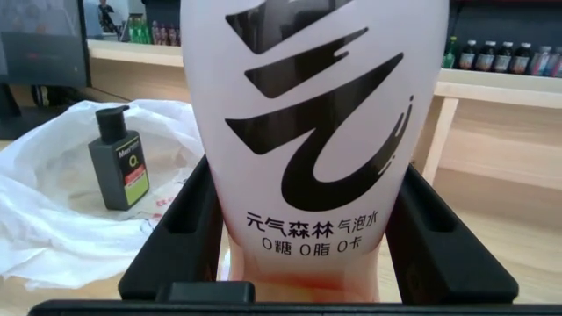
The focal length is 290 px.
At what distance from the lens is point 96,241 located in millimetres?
310

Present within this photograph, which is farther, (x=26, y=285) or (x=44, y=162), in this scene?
(x=44, y=162)

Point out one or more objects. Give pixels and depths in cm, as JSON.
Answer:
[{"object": "bottle", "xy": [313, 132], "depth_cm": 6.3}]

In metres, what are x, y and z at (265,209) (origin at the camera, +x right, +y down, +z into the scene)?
(-0.004, 0.014, 0.076)

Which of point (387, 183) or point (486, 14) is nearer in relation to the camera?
point (387, 183)

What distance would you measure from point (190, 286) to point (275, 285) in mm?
38

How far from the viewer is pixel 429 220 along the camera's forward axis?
0.280 ft

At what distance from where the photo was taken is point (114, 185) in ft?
1.24

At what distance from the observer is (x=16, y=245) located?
29.6 cm

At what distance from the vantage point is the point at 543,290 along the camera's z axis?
30.3cm

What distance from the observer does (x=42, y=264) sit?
277mm

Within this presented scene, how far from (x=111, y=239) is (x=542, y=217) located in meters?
0.57

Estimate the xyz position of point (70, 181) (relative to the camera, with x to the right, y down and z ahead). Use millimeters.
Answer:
(-294, 33, 400)

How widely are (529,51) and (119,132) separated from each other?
1.92m

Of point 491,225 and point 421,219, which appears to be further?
point 491,225

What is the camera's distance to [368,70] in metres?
0.06

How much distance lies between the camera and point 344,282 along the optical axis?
0.300 feet
